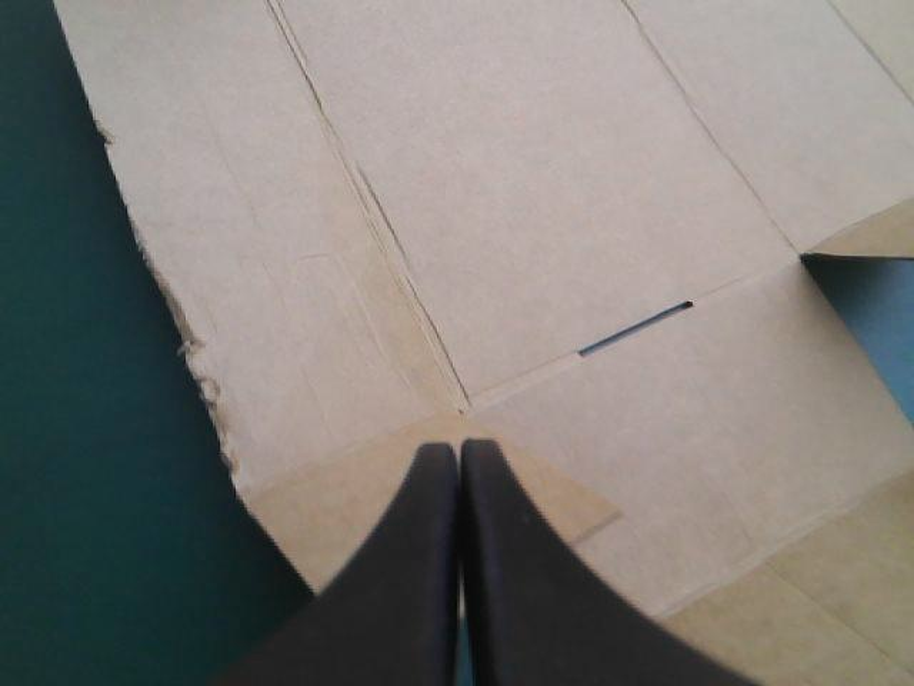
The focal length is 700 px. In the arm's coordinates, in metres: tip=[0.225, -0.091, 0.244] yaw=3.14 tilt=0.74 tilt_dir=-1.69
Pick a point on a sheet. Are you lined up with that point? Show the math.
Sheet: pixel (194, 358)
Going straight down, the gripper lands at: (413, 544)
Gap right in the image ~ -0.090 m
Gap up in the image ~ 0.076 m
Image right, in the arm's axes = (cos(yaw), sin(yaw)) = (cos(3.14), sin(3.14)) = (-1.000, 0.002)
Image up, in the arm's axes = (-sin(yaw), cos(yaw)) = (-0.002, -1.000)
Move = gap right * image right + gap up * image up = -0.090 * (-1.000, 0.002) + 0.076 * (-0.002, -1.000) = (0.090, -0.076) m
Goal = tip + move = (0.225, -0.091) + (0.090, -0.076) = (0.315, -0.167) m
Length of the move = sqrt(0.090**2 + (-0.076)**2) = 0.118 m
Lined up (within 0.02 m)? 0.118 >= 0.02, so no
